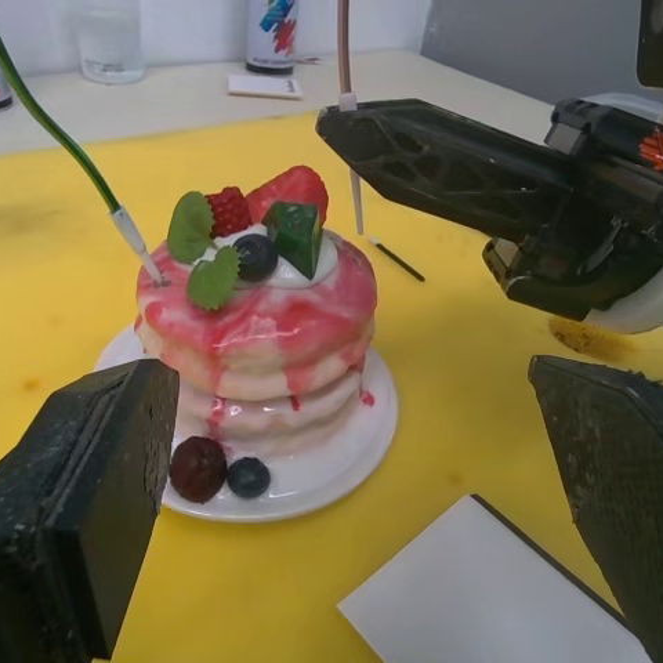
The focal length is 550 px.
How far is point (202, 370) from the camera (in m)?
0.171
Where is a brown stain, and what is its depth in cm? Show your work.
Pixel: (587, 339)
Endpoints: (548, 325), (629, 354)
Size in the image = √((629 − 548)² + (354 − 325)²) = 86 px
Physical size ≈ 4.3 cm
Depth = focal length × physical size ÷ size in the image = 550 × 4.3 ÷ 86 = 27.5 cm
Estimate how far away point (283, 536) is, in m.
0.186
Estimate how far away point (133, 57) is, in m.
0.578
